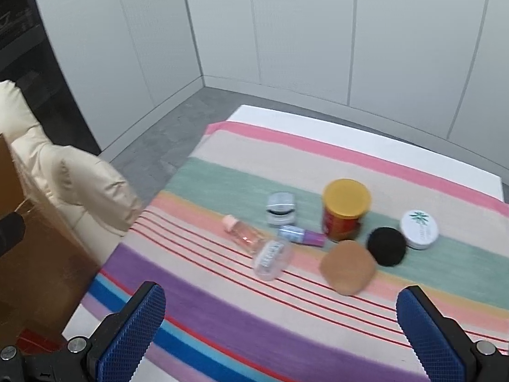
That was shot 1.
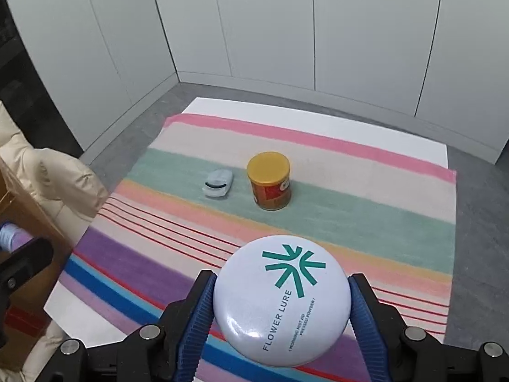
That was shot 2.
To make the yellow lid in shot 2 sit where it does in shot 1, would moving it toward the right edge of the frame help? Yes
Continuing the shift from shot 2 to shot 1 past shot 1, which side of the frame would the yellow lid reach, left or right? Right
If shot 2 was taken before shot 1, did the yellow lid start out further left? Yes
